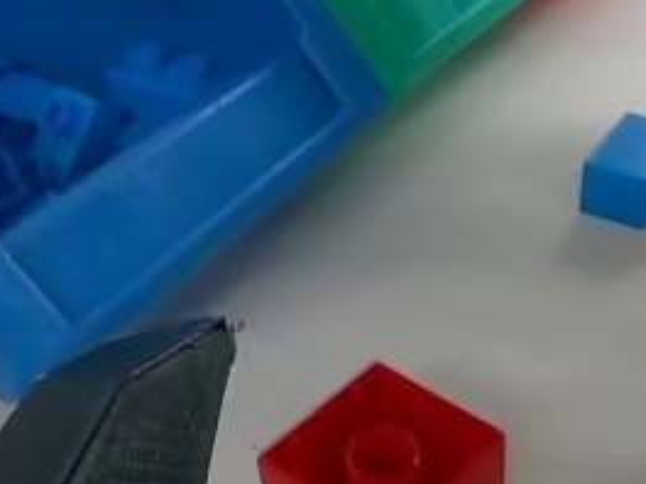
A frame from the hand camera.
Q: Is the distance from the camera to point 588,113 greater than the distance to point 466,399?
(A) No
(B) Yes
A: B
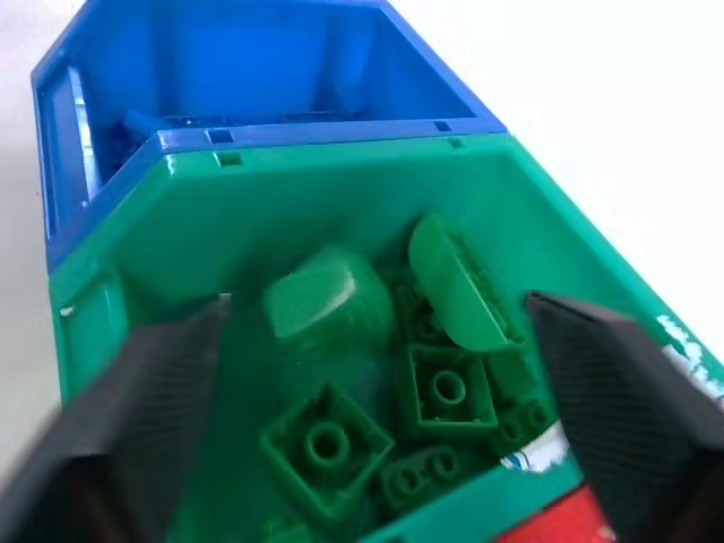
Q: Is the distance from the camera to point 325,147 greater than the distance to point 194,79?
(A) No
(B) Yes
A: A
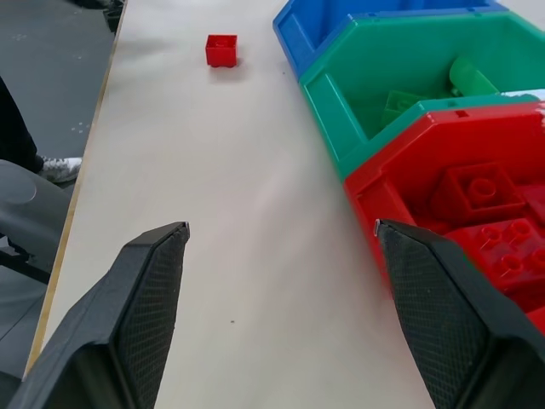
Q: Is the distance from the camera to point 427,266 greater than the distance to point 284,201?
(A) Yes
(B) No
A: B
